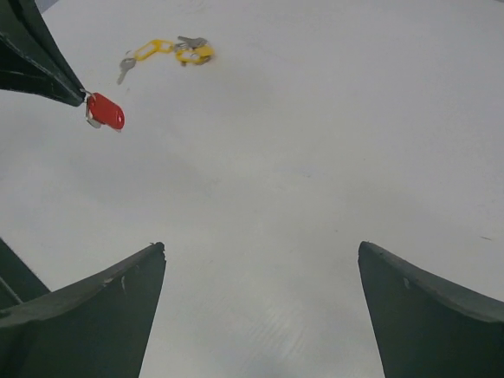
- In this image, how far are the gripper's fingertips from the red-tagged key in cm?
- 22.0 centimeters
